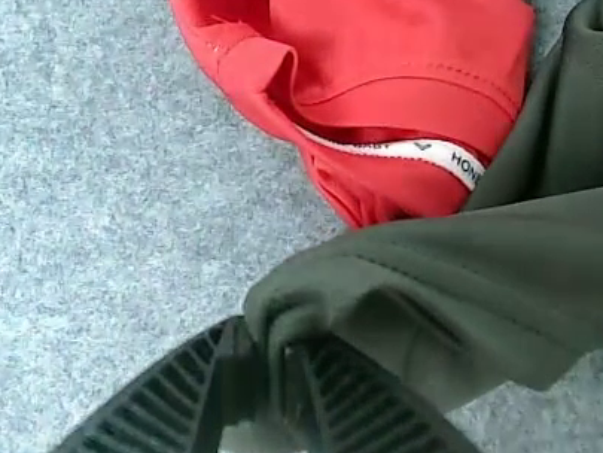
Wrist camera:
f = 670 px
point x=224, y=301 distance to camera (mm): 259
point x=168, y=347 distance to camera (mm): 262
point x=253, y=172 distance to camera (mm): 259
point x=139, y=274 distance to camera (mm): 266
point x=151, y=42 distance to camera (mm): 269
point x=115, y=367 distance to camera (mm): 266
